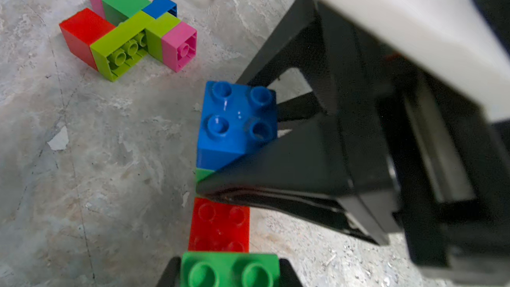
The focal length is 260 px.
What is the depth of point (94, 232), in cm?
18.4
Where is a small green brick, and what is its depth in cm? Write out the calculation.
Pixel: (162, 25)
Opposite edges: (150, 53), (168, 13)
Span in pixels = sqrt((168 - 150)^2 + (53 - 13)^2) = 44 px
Real span ≈ 4.3 cm
Depth = focal length * real span / span in pixels = 260 * 4.3 / 44 = 25.4 cm
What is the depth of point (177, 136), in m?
0.230
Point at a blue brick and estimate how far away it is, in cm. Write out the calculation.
Pixel: (240, 109)
Opposite edges: (234, 160), (244, 85)
Span in pixels = sqrt((244 - 234)^2 + (160 - 85)^2) = 76 px
Real span ≈ 3.0 cm
Depth = focal length * real span / span in pixels = 260 * 3.0 / 76 = 10.3 cm
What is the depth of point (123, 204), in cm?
19.6
